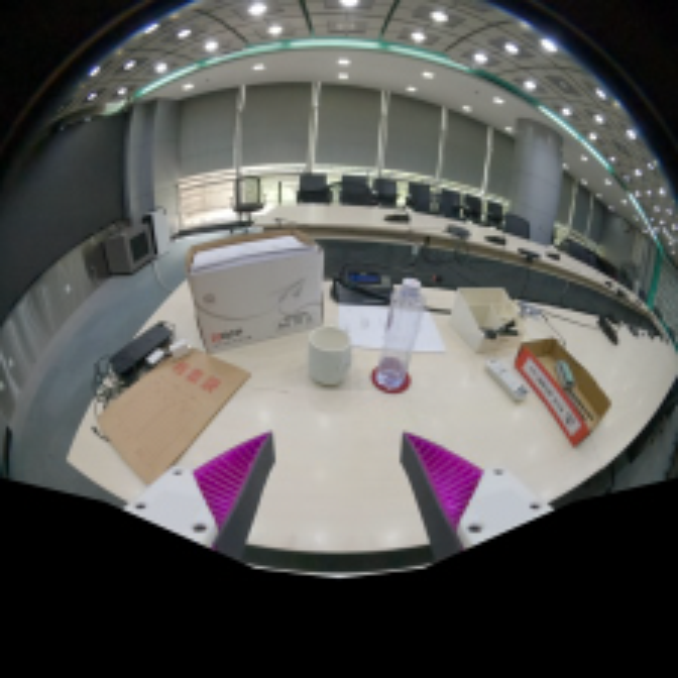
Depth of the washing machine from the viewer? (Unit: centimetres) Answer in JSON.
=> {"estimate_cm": null}
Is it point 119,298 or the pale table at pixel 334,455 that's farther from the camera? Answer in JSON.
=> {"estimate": "point 119,298"}
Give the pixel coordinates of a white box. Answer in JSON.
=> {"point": [255, 289]}
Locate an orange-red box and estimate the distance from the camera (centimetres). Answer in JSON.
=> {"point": [564, 376], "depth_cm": 55.5}
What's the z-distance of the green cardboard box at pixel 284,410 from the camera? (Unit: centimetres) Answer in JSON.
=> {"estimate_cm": null}
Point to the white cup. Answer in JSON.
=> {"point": [328, 355]}
